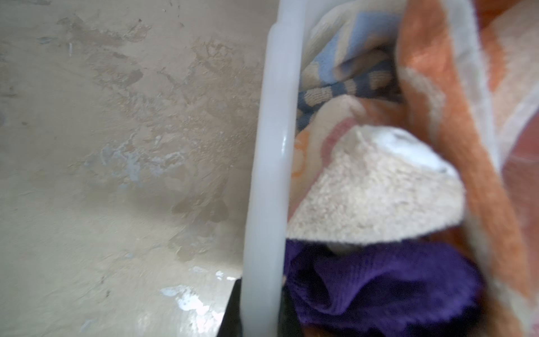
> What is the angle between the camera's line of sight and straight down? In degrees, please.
16 deg
